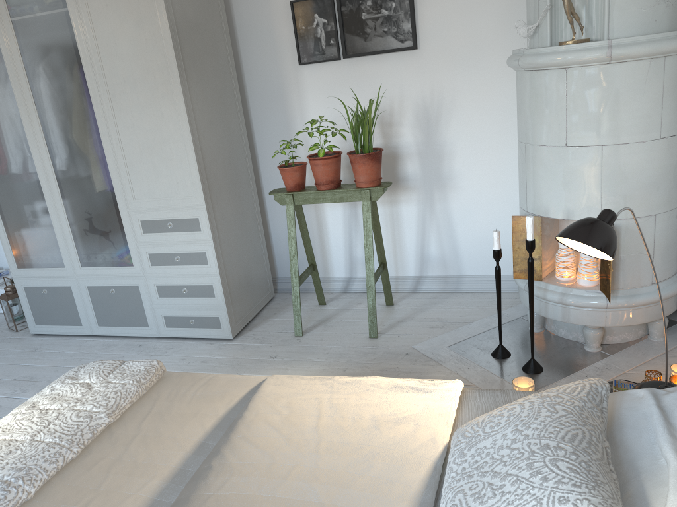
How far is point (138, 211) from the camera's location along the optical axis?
3.16 meters

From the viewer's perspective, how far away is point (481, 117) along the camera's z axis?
319 cm

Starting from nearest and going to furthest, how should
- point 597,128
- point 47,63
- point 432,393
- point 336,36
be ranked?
1. point 432,393
2. point 597,128
3. point 336,36
4. point 47,63

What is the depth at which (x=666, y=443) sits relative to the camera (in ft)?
3.41

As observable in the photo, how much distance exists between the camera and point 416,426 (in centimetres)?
137

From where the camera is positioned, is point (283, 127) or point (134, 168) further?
point (283, 127)

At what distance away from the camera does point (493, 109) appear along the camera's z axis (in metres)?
3.16

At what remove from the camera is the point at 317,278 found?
3.50 meters

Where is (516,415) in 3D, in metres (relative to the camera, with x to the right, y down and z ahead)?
(0.34, 0.29, 1.13)

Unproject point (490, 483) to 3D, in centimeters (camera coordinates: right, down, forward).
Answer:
(26, 37, 100)

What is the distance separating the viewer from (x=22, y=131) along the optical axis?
5.49 meters

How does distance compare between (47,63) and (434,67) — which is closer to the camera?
(434,67)

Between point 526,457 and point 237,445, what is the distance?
2.17ft

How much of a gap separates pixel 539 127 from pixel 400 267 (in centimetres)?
137

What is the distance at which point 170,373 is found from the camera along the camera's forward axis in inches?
73.5

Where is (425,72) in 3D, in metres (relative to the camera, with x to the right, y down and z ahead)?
(0.47, -1.04, 3.20)

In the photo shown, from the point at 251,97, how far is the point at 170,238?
1.02 m

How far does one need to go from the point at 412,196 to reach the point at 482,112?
0.61m

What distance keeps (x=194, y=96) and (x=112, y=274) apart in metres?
1.15

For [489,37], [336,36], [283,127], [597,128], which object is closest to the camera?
[597,128]

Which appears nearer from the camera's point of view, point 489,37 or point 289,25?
point 489,37

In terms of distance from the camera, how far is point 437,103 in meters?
3.23

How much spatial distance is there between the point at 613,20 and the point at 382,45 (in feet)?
4.20
